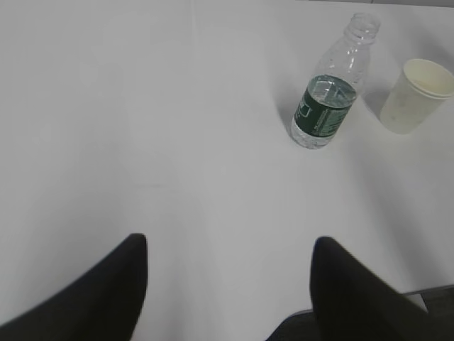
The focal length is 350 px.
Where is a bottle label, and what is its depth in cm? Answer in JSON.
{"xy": [319, 120], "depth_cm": 41.5}
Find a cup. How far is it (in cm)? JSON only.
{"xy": [424, 84], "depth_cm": 46.4}
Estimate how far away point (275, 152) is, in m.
0.45
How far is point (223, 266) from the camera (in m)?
0.34
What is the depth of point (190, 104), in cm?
47.4
